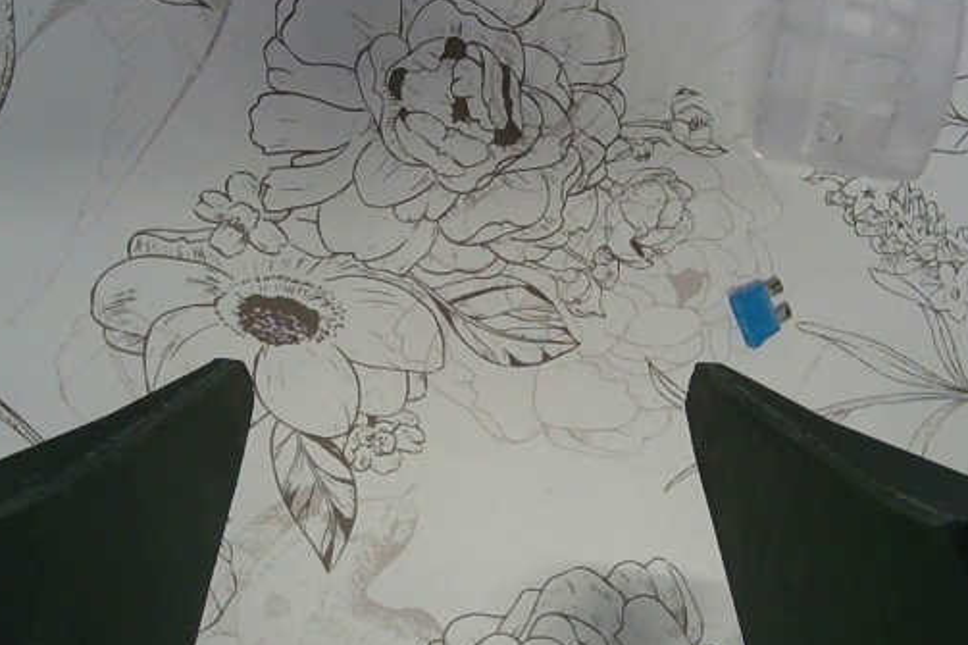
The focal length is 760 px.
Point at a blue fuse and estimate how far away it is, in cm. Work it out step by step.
Position in the image: (761, 314)
Edge pixels: (750, 281), (770, 337)
Apparent size = √((770 − 750)² + (337 − 281)²) = 59 px
Real size ≈ 2.1 cm
Depth = focal length × real size ÷ apparent size = 760 × 2.1 ÷ 59 = 27.1 cm
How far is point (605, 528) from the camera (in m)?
0.257
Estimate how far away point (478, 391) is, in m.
0.238
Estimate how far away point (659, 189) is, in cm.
23.8
